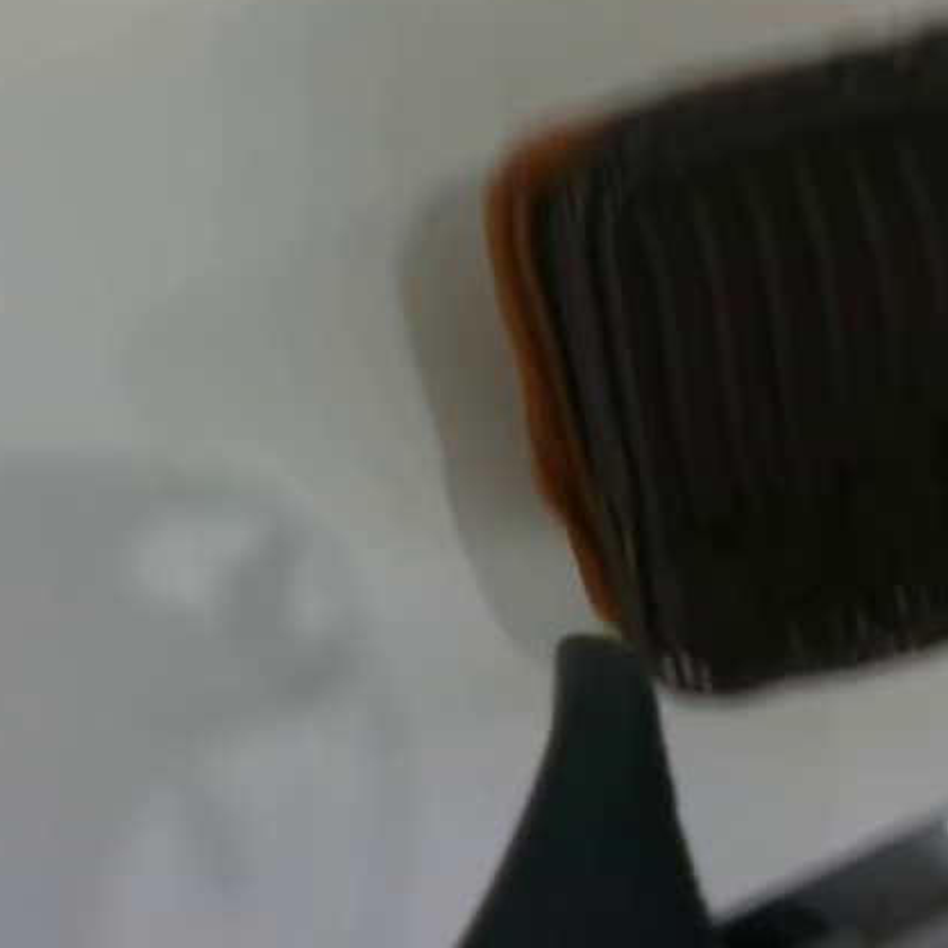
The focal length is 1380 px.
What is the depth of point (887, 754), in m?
0.592
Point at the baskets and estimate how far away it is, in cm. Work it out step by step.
Location: (853, 336)
Opposite edges: (800, 61), (937, 644)
Size in the image = √((937 - 800)² + (644 - 61)²) = 599 px
Actual size ≈ 21.1 cm
Depth = focal length · actual size / size in the image = 1380 · 21.1 / 599 = 48.6 cm
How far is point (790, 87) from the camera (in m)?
0.498
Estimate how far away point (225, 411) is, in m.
0.548
